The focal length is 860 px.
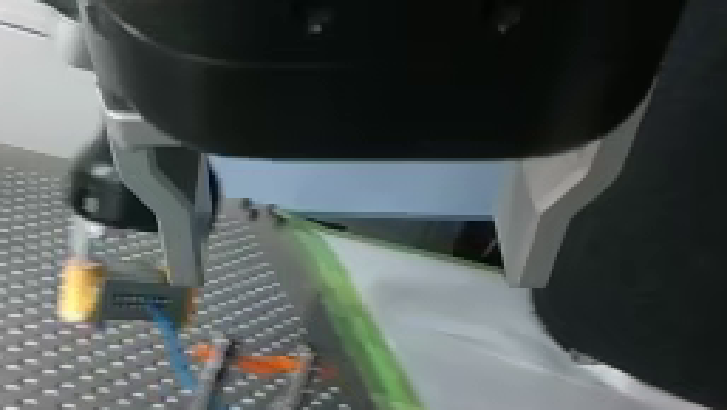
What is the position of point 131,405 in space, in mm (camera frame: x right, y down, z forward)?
(-130, 112, 470)

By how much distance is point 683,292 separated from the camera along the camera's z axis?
846mm

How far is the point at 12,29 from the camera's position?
3.887 feet

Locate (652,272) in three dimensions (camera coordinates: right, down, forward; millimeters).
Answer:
(277, 66, 856)

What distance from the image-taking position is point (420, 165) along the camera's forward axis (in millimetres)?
1042

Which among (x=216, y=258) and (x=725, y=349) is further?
(x=725, y=349)

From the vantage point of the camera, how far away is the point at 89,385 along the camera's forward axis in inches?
18.63

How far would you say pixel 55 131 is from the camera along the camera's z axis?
4.112 feet

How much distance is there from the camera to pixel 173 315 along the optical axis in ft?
1.381

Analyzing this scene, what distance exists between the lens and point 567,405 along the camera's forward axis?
0.726m

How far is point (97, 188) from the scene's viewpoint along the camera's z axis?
1.276ft

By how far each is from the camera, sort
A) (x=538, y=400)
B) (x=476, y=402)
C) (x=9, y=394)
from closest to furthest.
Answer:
(x=9, y=394)
(x=476, y=402)
(x=538, y=400)

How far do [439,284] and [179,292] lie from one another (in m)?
0.493

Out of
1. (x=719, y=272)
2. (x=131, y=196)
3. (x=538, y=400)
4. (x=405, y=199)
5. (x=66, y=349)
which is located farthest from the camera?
(x=405, y=199)

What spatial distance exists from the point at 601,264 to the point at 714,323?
0.114 meters

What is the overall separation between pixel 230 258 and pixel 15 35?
65.5 cm

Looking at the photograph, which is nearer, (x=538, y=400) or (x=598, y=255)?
(x=538, y=400)

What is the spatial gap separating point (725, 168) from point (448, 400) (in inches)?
14.71

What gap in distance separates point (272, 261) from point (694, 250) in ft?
1.306

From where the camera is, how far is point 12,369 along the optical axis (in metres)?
0.462

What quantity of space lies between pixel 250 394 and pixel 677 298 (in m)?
0.489

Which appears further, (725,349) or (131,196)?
(725,349)

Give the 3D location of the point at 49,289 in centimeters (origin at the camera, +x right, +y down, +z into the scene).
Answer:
(-21.1, 5.7, 56.3)
